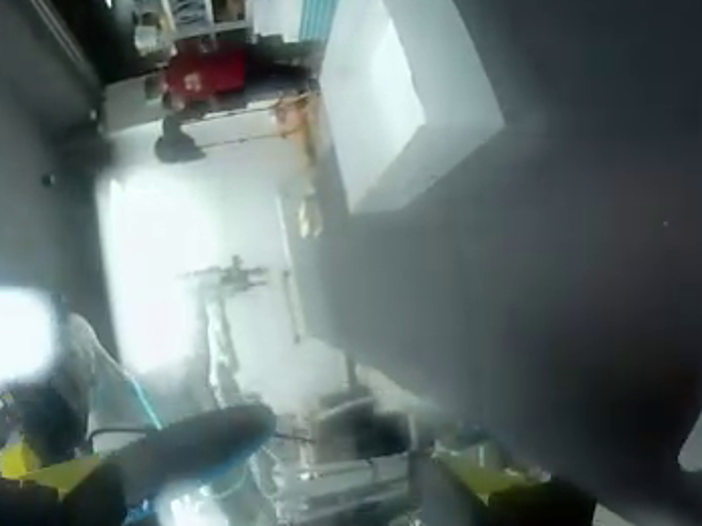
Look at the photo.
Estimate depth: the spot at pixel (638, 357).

Approx. 29.6 cm.

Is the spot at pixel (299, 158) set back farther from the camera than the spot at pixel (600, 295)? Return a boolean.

True

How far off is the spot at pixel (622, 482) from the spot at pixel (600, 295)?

Approx. 17.7 cm.

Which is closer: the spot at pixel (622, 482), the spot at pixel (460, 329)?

The spot at pixel (622, 482).

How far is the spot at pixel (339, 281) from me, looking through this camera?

Approx. 148.5 cm.

